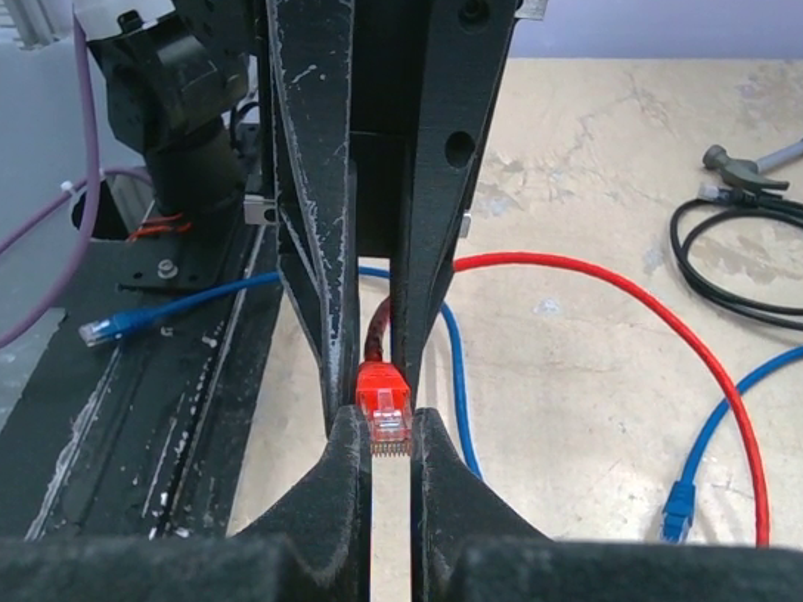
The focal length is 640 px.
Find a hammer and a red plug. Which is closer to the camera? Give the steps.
Hammer: pixel (741, 173), depth ~ 48.7 cm
Red plug: pixel (381, 396), depth ~ 15.6 cm
Comparison: 15.6 < 48.7
Closer to the camera: red plug
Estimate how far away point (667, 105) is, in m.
0.574
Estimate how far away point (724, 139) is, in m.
0.539
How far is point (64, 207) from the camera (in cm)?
50.3
